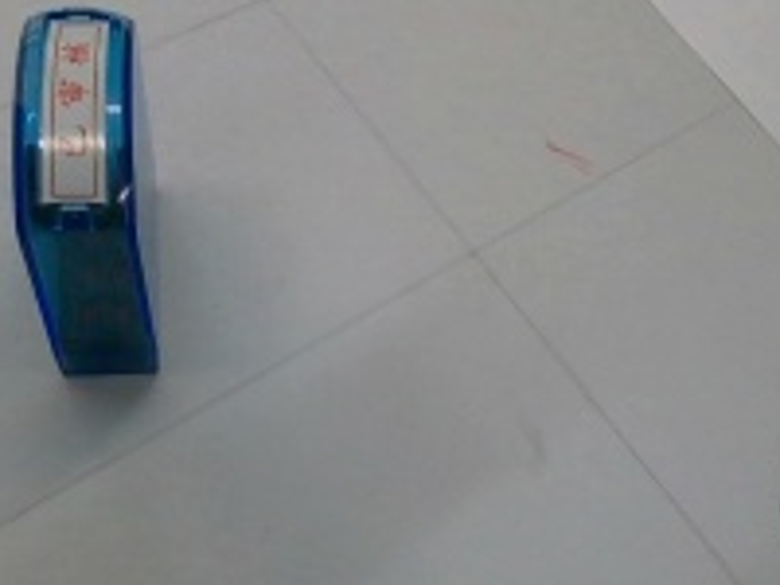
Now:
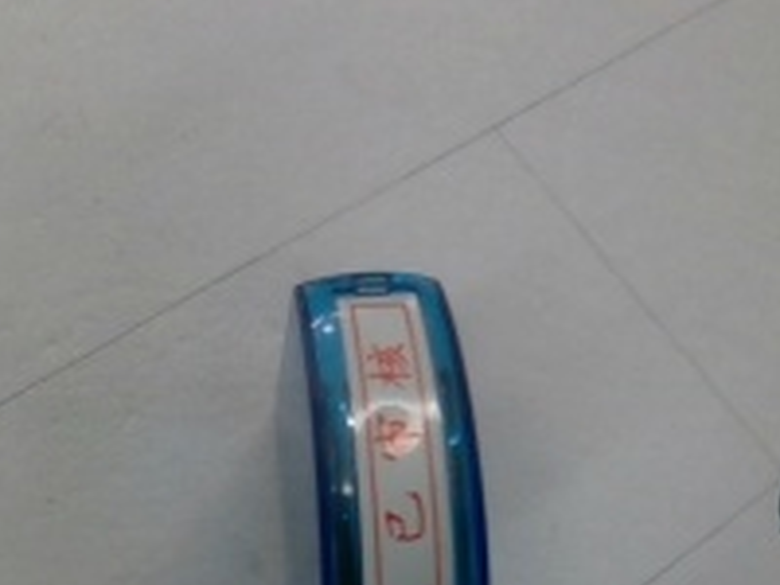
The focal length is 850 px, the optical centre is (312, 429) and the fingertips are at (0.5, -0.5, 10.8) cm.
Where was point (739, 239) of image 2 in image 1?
[454, 85]
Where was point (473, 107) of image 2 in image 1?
out of view
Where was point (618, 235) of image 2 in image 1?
[357, 79]
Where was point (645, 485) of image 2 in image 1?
[358, 253]
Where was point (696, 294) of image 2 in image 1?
[415, 122]
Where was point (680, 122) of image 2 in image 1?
[418, 1]
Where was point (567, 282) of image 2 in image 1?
[313, 109]
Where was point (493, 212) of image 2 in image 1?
[259, 58]
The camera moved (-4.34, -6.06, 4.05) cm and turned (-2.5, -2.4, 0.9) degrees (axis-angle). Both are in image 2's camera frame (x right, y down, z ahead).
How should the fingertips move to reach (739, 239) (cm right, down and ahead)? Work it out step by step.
Match in image 1: (454, 85)
Lens distortion: small
Without the rotation = (454, 85) rotated by (2.5, 2.4, -0.9) degrees = (488, 36)
Parallax in x = 488 - 739 = -251 px
Pixels from centre = 488 - 312 = 176 px
Depth = (focal length * move right - pixels from centre * move ahead) / parallax = (850 * (-4.34) - 176 * 4.05) / (-251) = (-3689 - 712.8) / (-251) = -4401.8 / (-251) = 17.5 cm
Right of the camera = (x - centre x) * depth / focal length = (739 - 312) * 17.5 / 850 = 8.8 cm
Down from the camera = (y - centre y) * depth / focal length = (239 - 429) * 17.5 / 850 = -3.9 cm
From the fingertips = (right, down, depth) - fingertips = (8.8, -3.9, 17.5) - (0.5, -0.5, 10.8) = (8.3, -3.4, 6.7) cm
Is that point where the fingertips would close? no
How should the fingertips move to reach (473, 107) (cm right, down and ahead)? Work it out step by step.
Match in image 1: out of view, so can't triangulate
Depth ~ 18.0 cm
Right of the camera = (x - centre x) * depth / focal length = (473 - 312) * 18.0 / 850 = 3.4 cm
Down from the camera = (y - centre y) * depth / focal length = (107 - 429) * 18.0 / 850 = -6.8 cm
From the fingertips = (right, down, depth) - fingertips = (3.4, -6.8, 18.0) - (0.5, -0.5, 10.8) = (2.9, -6.3, 7.2) cm
Is that point where the fingertips would close? no
